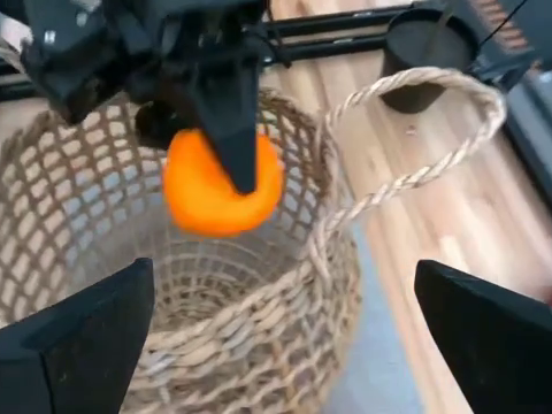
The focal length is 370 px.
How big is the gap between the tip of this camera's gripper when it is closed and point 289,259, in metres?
0.339

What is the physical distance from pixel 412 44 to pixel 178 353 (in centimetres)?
48.4

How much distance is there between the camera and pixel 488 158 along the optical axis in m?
0.535

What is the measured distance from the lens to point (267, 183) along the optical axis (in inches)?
9.10

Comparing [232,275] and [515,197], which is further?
[515,197]

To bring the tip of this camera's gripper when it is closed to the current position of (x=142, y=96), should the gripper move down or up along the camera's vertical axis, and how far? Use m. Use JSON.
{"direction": "up", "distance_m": 0.088}

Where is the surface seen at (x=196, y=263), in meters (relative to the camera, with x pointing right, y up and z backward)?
(-0.095, -0.067, -0.434)

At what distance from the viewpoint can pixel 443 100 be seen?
579 millimetres

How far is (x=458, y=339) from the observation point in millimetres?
90

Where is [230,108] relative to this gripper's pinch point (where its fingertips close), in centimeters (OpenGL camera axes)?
(-3.1, 7.6, -10.4)

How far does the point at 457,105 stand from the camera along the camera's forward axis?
1.889 feet

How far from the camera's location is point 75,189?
14.23 inches

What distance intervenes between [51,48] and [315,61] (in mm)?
476

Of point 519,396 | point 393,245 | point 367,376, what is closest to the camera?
point 519,396

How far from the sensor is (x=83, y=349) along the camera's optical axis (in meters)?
0.067

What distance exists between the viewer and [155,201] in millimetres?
439

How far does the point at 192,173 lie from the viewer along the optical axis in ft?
0.723

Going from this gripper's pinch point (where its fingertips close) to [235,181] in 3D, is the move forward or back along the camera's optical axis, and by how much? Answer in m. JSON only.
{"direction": "forward", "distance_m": 0.109}

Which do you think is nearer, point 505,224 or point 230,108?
point 230,108

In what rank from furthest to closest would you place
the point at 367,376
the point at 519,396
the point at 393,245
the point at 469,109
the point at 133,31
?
the point at 469,109 > the point at 393,245 > the point at 367,376 > the point at 133,31 > the point at 519,396

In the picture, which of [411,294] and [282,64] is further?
[282,64]

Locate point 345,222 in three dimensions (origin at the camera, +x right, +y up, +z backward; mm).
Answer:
(42, -10, -232)

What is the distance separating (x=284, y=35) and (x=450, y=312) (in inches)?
23.46

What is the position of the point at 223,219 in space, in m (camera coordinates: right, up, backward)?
(-0.031, -0.007, -0.221)

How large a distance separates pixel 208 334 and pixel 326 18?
57.8 cm

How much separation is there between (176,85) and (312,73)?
0.425 m

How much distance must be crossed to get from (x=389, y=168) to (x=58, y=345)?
0.502 m
